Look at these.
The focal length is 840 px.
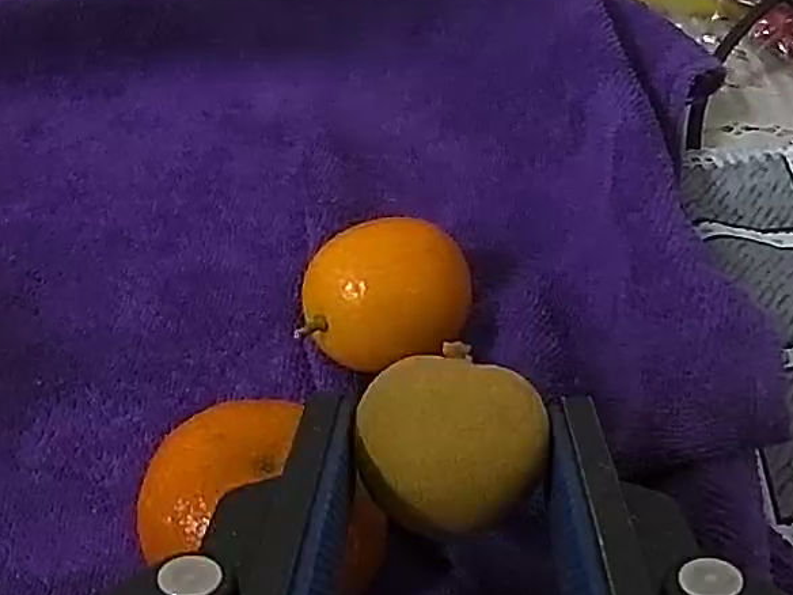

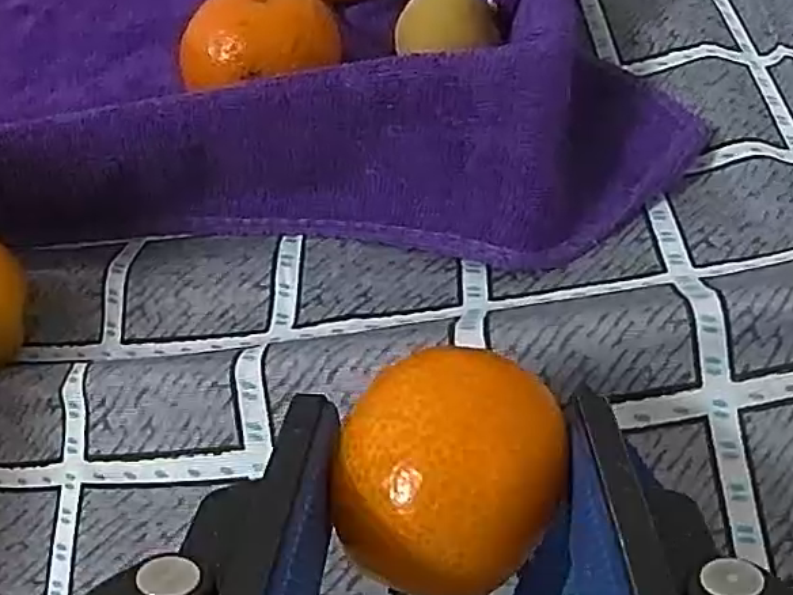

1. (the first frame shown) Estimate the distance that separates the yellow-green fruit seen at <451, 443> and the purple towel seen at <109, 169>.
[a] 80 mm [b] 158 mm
b
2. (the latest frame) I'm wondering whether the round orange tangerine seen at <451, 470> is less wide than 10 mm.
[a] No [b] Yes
a
